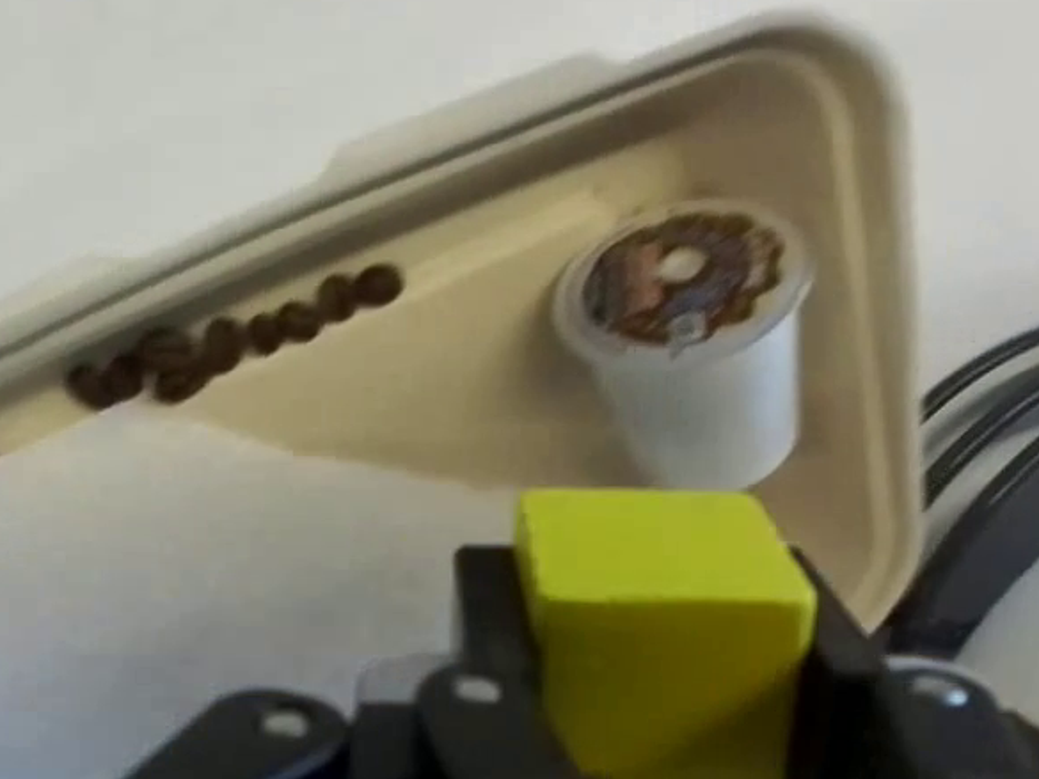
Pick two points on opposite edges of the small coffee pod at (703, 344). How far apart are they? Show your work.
True size ≈ 4.7 cm
Edges: (556, 331), (798, 353)
Size in the image = √((798 - 556)² + (353 - 331)²) = 243 px
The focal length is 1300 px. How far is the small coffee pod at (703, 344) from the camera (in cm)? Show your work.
Depth = focal length · true size / size in the image = 1300 · 4.7 / 243 = 25.1 cm
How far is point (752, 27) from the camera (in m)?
0.24
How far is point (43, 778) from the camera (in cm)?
27.0
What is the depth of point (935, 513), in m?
0.33
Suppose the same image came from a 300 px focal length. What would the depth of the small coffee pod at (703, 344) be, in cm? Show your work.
Depth = focal length · true size / size in the image = 300 · 4.7 / 243 = 5.8 cm
